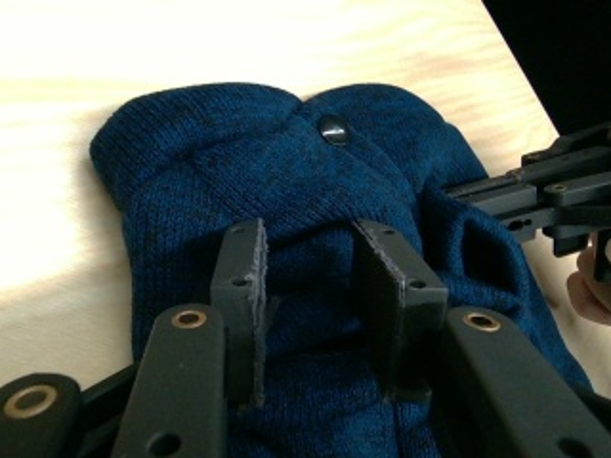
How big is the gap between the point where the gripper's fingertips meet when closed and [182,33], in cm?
9.3

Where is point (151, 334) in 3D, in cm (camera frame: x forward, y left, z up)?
(6.4, 2.5, -1.7)

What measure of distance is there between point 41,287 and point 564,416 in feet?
0.318

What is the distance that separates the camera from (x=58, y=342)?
0.085 meters

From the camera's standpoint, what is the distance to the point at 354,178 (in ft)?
0.389

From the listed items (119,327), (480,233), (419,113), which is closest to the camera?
(119,327)

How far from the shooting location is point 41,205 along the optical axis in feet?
0.304

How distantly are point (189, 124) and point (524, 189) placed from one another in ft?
0.450

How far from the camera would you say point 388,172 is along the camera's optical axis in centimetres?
14.0

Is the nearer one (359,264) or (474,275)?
(359,264)

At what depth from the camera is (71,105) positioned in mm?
106

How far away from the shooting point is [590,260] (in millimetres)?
212

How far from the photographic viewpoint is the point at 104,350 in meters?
0.091

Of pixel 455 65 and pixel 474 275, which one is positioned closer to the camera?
pixel 474 275

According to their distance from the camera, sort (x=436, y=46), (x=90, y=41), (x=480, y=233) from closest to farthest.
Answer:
(x=90, y=41), (x=480, y=233), (x=436, y=46)

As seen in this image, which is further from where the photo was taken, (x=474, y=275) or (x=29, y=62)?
(x=474, y=275)

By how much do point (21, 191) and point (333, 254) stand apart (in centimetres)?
7.6

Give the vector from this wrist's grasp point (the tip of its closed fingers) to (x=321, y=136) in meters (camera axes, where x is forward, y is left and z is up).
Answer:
(0.018, -0.004, 0.036)

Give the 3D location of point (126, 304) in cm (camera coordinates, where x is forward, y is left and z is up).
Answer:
(8.9, 4.0, -1.7)

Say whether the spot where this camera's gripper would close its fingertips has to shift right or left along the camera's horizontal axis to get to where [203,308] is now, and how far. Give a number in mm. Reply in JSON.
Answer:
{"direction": "left", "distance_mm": 19}

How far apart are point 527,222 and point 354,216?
100 mm

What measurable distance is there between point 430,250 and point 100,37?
0.137 meters

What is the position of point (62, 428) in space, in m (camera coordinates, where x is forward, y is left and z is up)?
(0.049, 0.030, -0.025)

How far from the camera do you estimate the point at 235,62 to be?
15.5cm

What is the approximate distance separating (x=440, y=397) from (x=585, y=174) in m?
0.161

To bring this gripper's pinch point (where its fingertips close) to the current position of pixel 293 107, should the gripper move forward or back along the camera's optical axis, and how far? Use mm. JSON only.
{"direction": "forward", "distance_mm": 21}

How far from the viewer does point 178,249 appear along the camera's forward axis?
3.37 inches
